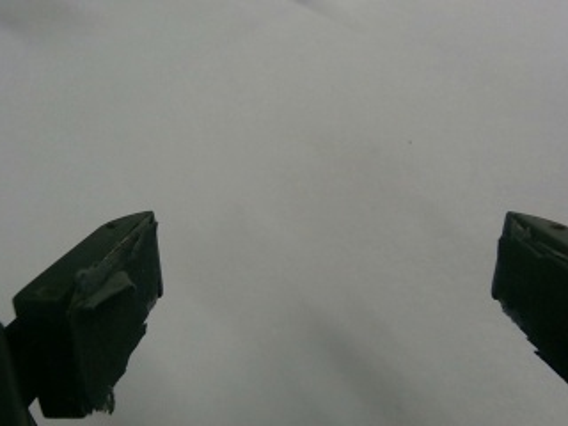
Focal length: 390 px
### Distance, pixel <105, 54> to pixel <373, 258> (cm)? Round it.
roughly 22 cm

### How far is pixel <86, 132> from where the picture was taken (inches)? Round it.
roughly 9 in

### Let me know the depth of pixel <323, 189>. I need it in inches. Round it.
roughly 8 in

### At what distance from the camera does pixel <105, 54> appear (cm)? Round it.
roughly 26 cm

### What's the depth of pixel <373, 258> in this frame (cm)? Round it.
roughly 18 cm

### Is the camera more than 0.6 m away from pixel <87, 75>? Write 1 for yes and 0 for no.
0

